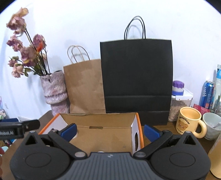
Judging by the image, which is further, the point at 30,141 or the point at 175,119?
the point at 175,119

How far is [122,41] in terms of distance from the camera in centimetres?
30.2

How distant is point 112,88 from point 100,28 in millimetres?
286

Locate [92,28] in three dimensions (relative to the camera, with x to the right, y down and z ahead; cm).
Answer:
(-8.4, -32.8, 38.5)

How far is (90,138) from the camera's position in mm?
358

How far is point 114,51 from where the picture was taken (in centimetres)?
32.0

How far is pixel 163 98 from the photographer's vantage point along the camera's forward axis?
338 mm

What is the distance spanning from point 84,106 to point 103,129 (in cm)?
14.9

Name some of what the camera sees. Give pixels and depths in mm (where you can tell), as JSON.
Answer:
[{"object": "yellow bear mug", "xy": [189, 122], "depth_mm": 267}, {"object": "white cup", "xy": [212, 125]}, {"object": "white lid", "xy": [100, 152]}]

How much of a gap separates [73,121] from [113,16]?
49.7cm

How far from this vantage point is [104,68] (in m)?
0.348

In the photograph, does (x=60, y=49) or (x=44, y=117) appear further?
(x=44, y=117)

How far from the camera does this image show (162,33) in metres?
0.335

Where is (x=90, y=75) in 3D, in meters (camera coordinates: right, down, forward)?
(-0.084, -0.103, 0.418)

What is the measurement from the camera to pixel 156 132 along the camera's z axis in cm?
9.5

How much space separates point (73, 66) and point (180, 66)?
0.496 metres

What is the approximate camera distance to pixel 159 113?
0.363 metres
